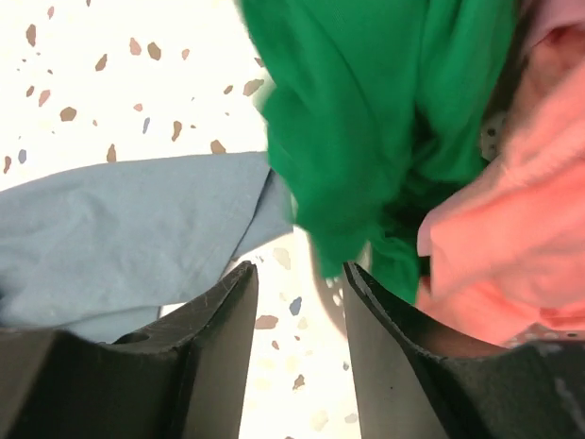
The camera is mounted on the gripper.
Estimate how far point (x=194, y=196) lies from point (x=264, y=404) in the physical scene. (Unit: inches) 7.3
I'd like to know which is nearer the camera: point (x=264, y=404) or point (x=76, y=16). point (x=264, y=404)
Distance of point (x=452, y=214) from the lens? (Unit: inches) 7.3
How much distance separates the camera from point (x=194, y=196)? (Unit: inches) 13.0
Please give distance of point (x=76, y=16) from point (x=397, y=400). (Unit: inches) 18.1
If I'm looking through this camera, how far away is point (x=397, y=400)? (Unit: inches) 2.7
How do point (x=253, y=140) and point (x=298, y=63) compare, which is closer to the camera? point (x=298, y=63)
